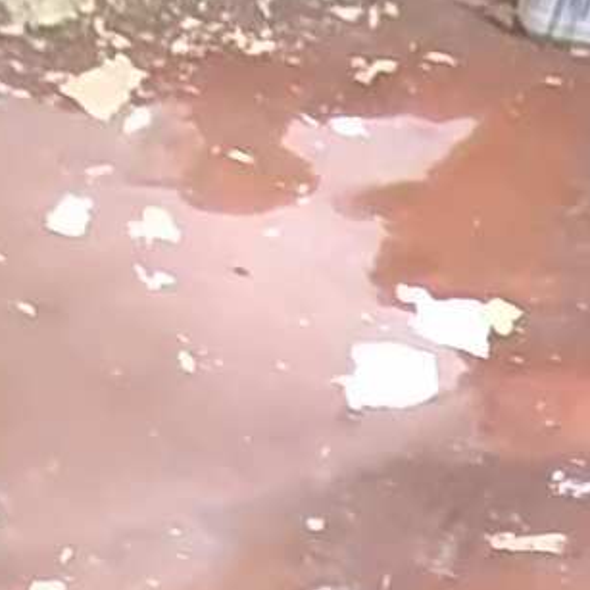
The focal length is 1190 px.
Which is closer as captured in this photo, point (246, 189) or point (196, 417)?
point (196, 417)

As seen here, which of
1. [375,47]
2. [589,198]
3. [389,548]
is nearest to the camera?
[389,548]

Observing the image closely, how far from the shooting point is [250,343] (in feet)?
2.607

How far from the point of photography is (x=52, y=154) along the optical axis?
0.910 m

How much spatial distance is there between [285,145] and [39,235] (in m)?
0.202

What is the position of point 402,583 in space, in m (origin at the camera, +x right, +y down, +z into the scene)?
(0.062, 0.165, 0.683)

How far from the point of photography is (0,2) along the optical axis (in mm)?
1023

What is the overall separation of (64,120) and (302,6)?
0.798 ft

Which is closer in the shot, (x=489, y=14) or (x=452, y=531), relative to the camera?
(x=452, y=531)

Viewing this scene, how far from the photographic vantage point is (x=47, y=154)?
0.906 metres

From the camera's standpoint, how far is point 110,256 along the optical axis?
2.741 ft

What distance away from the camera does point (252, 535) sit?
702 mm

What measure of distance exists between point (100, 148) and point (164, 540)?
339 millimetres

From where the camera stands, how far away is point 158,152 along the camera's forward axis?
35.88 inches

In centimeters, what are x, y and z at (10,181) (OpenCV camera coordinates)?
(-20.6, -8.3, 87.9)

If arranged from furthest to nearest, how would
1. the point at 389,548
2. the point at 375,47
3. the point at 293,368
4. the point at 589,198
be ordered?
the point at 375,47 > the point at 589,198 > the point at 293,368 > the point at 389,548

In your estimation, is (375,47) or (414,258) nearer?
(414,258)

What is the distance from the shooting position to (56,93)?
950mm

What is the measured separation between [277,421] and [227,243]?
15.9 centimetres

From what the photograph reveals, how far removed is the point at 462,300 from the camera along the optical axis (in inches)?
32.48

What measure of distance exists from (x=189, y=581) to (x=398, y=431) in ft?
0.525

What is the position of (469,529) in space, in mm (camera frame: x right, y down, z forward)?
(104, 140, 708)

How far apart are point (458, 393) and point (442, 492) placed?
2.99 inches
